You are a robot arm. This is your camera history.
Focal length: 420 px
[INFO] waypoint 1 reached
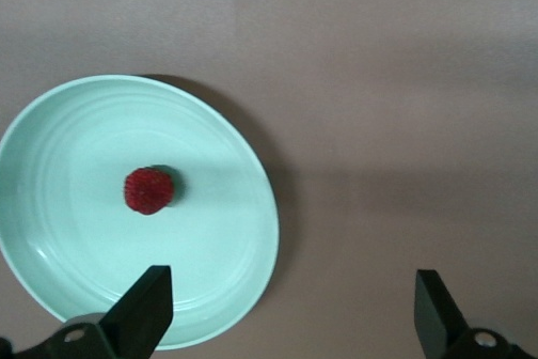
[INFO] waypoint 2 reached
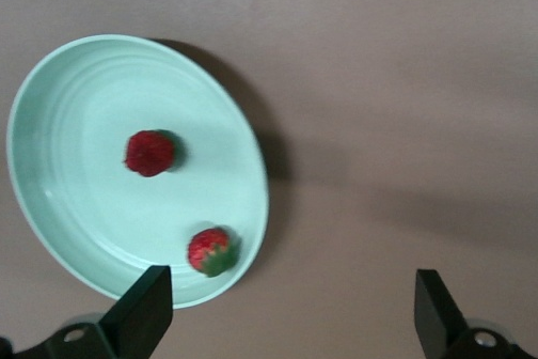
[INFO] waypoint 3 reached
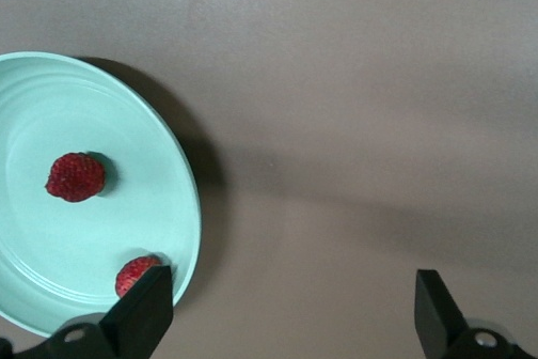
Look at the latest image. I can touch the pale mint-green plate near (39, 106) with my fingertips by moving 17.7 centimetres left, 7.2 centimetres up and 11.6 centimetres forward.
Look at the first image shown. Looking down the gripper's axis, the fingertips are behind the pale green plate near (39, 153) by 12.5 centimetres.
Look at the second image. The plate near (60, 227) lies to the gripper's left.
